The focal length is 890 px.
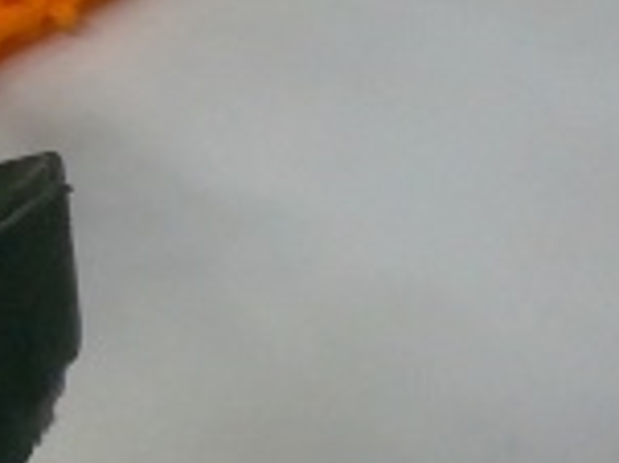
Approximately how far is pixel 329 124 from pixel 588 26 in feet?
0.40

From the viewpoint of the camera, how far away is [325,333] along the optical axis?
27.7 centimetres

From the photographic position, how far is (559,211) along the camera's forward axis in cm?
29.4

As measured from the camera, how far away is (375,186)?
319mm

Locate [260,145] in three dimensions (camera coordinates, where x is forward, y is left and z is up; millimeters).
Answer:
(345, 18, 33)

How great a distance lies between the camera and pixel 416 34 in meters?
0.38

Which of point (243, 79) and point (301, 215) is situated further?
point (243, 79)

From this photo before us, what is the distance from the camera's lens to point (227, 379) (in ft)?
0.89

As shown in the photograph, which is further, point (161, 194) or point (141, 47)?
point (141, 47)

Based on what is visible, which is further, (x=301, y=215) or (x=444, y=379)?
(x=301, y=215)

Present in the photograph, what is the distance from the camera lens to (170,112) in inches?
14.59

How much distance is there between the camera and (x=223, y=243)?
31.1cm

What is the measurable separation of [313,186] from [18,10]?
0.584ft

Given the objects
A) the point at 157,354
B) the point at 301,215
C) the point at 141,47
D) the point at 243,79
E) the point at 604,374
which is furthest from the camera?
the point at 141,47

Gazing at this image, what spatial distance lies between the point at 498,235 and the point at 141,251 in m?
0.12

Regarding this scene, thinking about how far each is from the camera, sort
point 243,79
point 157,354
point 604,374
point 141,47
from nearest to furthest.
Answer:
1. point 604,374
2. point 157,354
3. point 243,79
4. point 141,47

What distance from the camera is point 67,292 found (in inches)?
3.42

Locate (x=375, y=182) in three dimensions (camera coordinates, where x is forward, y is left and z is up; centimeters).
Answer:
(32.0, -2.4, 1.8)

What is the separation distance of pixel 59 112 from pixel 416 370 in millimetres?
202

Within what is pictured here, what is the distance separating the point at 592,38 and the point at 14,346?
32.5 centimetres

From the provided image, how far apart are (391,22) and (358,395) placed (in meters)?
0.19

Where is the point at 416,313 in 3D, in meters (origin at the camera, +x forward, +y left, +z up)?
(0.276, -0.033, -0.025)

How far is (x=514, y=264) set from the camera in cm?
28.2
